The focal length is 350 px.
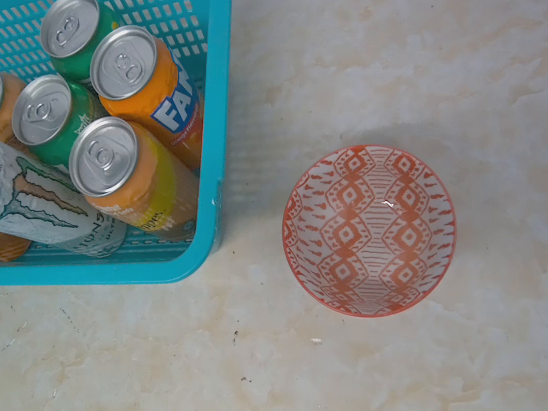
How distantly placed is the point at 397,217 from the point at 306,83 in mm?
151

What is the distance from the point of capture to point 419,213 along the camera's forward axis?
10.42 inches

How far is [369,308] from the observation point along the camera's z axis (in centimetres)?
23.5

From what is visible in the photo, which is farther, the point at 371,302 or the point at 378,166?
the point at 378,166

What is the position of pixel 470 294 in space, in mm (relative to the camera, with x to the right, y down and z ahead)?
(149, 64, 265)

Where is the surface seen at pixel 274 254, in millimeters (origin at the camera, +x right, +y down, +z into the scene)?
(0, 42, 308)

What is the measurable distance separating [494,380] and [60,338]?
0.389 metres

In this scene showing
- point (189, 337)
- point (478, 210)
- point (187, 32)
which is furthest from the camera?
point (187, 32)

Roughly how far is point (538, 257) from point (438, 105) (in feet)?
0.446

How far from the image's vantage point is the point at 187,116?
0.916 ft

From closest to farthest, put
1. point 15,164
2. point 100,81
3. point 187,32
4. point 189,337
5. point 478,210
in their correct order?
point 15,164, point 100,81, point 478,210, point 189,337, point 187,32

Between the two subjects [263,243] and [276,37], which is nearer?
[263,243]

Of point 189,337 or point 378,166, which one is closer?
point 378,166

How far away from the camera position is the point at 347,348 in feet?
0.898

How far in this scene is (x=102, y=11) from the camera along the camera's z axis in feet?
0.884

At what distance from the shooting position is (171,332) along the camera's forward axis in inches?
12.25

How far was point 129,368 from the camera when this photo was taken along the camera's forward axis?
0.312 metres

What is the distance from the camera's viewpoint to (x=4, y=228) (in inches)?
9.40

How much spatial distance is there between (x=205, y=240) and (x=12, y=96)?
0.669 feet

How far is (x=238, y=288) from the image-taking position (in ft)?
1.010

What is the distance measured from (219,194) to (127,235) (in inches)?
6.63

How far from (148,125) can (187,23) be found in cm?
13.2

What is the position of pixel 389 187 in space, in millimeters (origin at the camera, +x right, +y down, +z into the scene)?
(90, -12, 276)
